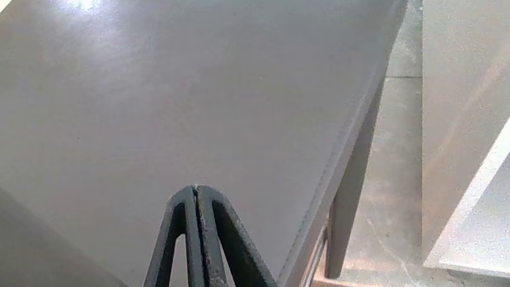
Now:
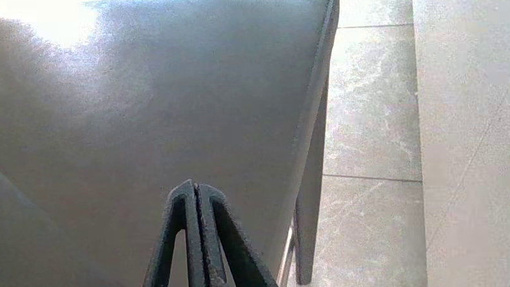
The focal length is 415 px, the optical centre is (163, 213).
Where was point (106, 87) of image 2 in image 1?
out of view
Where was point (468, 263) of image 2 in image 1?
[462, 107]
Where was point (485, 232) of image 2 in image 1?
[475, 73]
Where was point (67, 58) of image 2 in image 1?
out of view
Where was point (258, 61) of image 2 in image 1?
out of view
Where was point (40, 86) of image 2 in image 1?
out of view
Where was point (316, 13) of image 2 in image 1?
out of view
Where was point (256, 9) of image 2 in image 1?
out of view
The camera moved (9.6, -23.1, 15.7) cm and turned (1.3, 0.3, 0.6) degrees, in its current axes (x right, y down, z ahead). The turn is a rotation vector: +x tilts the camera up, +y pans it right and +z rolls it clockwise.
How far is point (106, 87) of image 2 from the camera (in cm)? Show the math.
In image 1: out of view, so can't triangulate
Estimated depth ≈ 33.5 cm
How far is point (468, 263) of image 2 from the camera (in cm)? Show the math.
In image 1: (462, 107)
Lens distortion: small
With the camera's turn undone = (462, 107) rotated by (-1.3, -0.3, -0.6) degrees = (456, 114)
Disparity in y = 114 - 263 = -149 px
Pixels from centre = 114 - 213 = -99 px
Depth = (focal length * move down - pixels from centre * move ahead) / disparity = (415 * (-23.1) - (-99) * 15.7) / (-149) = (-9586.5 - (-1554.3)) / (-149) = -8032.2 / (-149) = 53.9 cm
